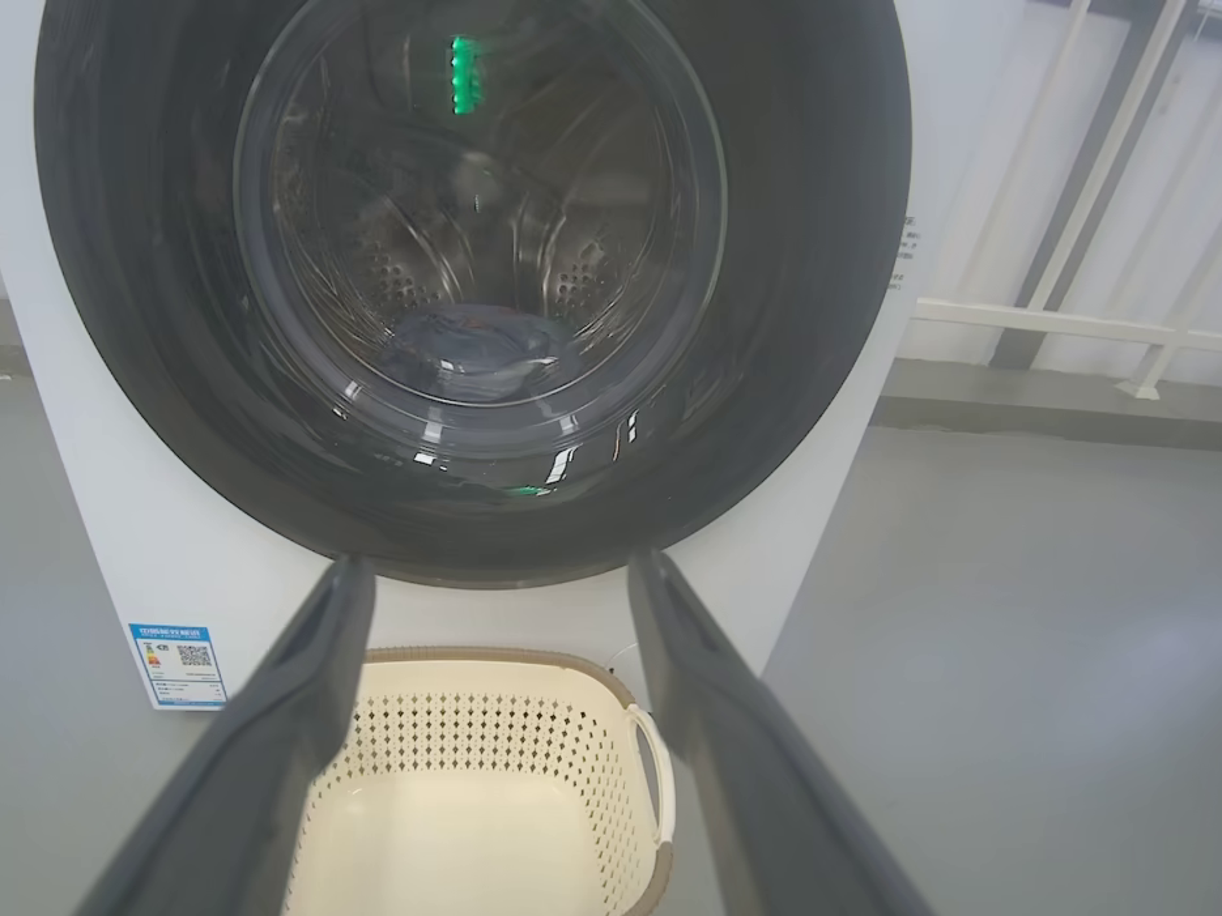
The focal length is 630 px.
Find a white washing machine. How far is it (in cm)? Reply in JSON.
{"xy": [296, 213], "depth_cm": 38.6}
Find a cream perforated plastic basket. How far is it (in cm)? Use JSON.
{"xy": [482, 831], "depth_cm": 52.3}
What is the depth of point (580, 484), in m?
0.437
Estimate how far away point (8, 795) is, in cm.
50.5
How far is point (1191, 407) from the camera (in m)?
1.242
